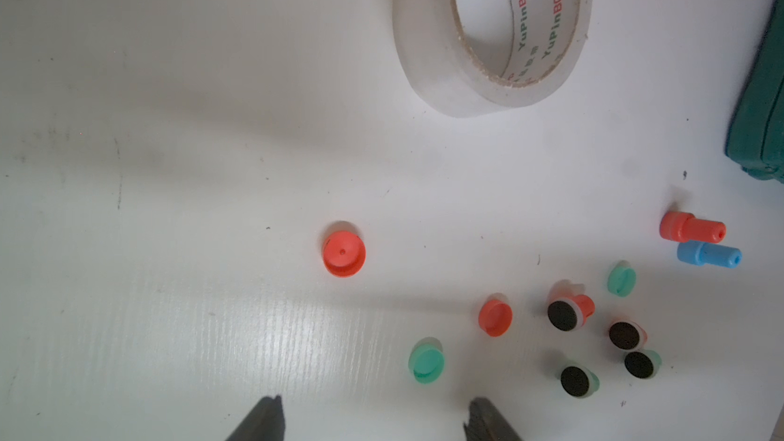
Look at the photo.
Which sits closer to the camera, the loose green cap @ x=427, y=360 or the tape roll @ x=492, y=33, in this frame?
The tape roll is closest.
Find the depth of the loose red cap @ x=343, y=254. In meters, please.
Estimated at 0.193 m.
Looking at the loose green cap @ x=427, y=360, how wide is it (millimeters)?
Probably around 27 mm.
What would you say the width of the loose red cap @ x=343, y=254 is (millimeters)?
About 27 mm across.
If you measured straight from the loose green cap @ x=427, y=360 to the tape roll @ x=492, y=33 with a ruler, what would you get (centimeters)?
Best guess: 21.3 cm.
